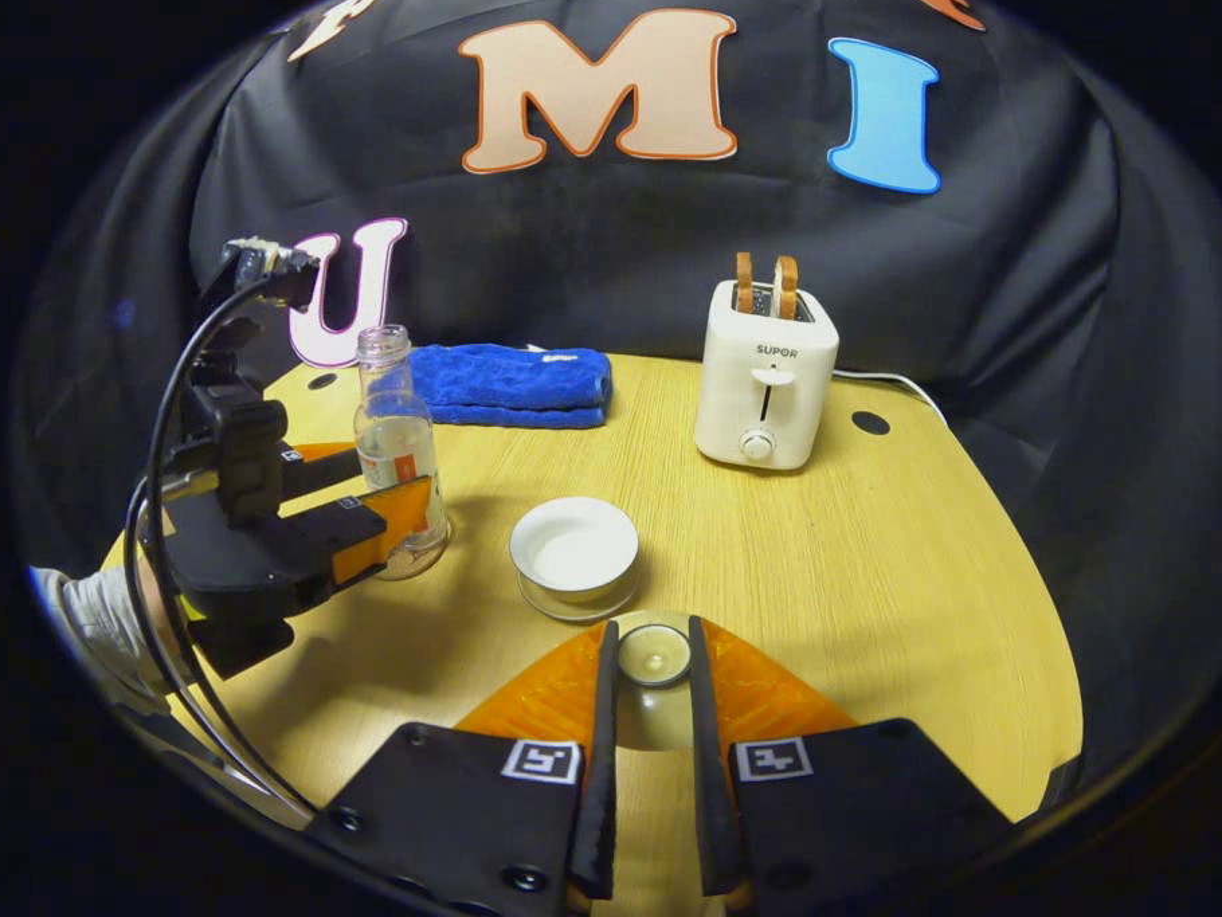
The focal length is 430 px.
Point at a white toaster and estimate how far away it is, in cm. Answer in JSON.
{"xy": [768, 357], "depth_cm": 36.6}
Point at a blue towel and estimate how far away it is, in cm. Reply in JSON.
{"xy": [488, 384], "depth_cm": 53.7}
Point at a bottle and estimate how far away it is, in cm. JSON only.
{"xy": [392, 418], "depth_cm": 24.8}
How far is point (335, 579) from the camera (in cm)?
16.5
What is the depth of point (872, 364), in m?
0.595
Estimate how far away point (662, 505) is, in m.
0.401
